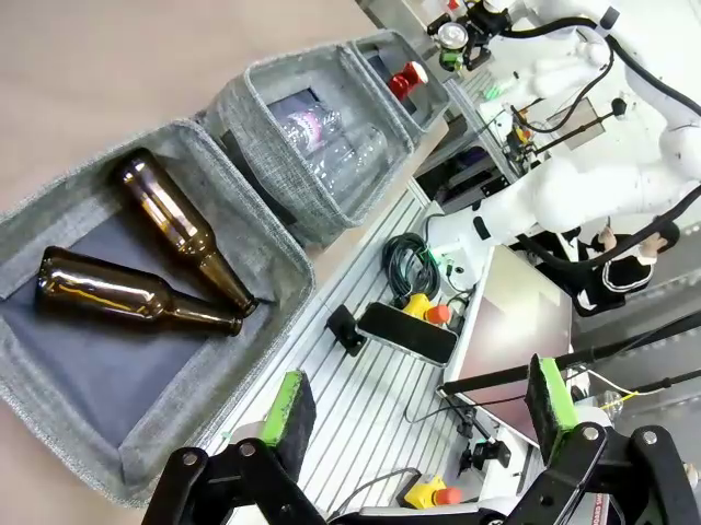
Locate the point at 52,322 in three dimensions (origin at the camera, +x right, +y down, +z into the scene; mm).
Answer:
(-252, 45, 267)

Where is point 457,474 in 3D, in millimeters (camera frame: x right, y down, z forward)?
(235, 455, 776)

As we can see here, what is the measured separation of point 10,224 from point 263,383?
0.409 meters

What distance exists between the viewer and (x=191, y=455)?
90 millimetres

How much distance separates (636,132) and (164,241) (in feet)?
10.805

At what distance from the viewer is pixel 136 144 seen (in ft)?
1.017

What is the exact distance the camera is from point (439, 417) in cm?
80.2

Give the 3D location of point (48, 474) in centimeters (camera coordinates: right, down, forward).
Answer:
(-24.6, 16.8, 22.3)

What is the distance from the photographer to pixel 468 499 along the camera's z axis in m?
0.695

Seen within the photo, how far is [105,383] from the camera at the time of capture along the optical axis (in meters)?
0.286

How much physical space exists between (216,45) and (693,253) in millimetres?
3807

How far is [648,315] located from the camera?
2626mm

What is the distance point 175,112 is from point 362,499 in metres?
0.645

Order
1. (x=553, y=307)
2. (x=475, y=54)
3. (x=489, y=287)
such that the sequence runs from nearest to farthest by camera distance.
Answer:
(x=475, y=54)
(x=489, y=287)
(x=553, y=307)

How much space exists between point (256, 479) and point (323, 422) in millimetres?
555

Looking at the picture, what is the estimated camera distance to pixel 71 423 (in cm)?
24.6

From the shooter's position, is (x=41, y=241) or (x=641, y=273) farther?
(x=641, y=273)

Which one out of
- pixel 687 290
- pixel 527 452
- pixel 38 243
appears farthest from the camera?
pixel 687 290

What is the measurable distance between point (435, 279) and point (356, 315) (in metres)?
0.261

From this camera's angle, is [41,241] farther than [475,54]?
No

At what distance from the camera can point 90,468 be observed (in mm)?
206

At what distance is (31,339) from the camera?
0.815 feet

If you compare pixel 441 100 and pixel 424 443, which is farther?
pixel 441 100
